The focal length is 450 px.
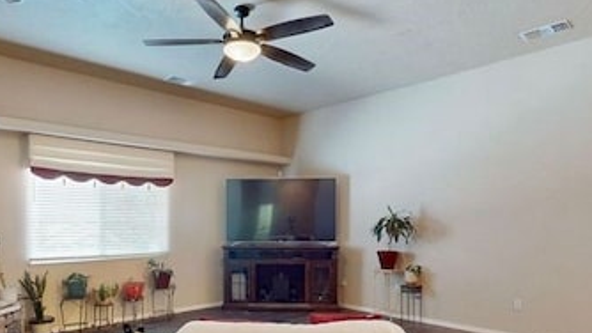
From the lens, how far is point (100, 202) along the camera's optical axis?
5.64 meters

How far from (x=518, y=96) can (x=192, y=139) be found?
4.23 m

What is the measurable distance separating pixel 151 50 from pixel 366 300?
4.43 metres

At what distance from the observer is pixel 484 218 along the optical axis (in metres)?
5.46

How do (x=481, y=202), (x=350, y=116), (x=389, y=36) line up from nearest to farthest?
(x=389, y=36)
(x=481, y=202)
(x=350, y=116)

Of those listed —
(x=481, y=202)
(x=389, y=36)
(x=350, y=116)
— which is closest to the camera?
(x=389, y=36)

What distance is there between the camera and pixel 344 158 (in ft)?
23.1

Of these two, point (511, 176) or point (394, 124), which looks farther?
point (394, 124)

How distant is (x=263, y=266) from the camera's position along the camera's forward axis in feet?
21.6

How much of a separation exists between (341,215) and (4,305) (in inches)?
182

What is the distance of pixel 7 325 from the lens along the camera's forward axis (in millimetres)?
4178

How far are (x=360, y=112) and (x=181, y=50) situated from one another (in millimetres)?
3012

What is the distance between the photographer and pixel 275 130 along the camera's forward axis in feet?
26.0

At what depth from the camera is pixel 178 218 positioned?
644cm

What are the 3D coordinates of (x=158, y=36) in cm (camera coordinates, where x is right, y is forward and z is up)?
(-135, 444, 123)

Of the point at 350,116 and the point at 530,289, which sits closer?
the point at 530,289

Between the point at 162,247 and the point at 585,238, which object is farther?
the point at 162,247

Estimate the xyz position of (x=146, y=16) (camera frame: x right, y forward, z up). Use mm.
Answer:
(-1332, 4026, 1285)

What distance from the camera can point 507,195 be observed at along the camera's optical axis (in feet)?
17.5

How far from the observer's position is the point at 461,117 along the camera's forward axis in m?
5.79

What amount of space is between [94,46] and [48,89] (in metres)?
1.08

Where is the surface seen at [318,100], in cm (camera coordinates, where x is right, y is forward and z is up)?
(29, 693, 95)

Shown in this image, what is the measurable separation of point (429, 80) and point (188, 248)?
4062 millimetres
